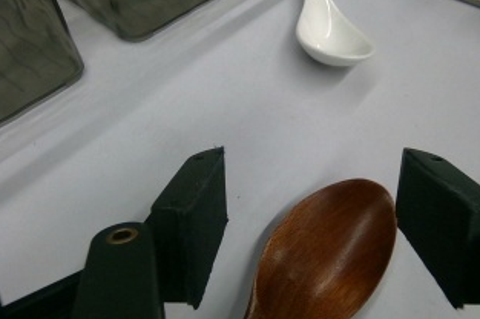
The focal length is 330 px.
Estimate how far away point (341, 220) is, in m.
0.13
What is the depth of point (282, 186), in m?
0.15
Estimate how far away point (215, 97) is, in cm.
16.9
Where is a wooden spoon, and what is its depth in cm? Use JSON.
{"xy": [327, 252], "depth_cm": 12.4}
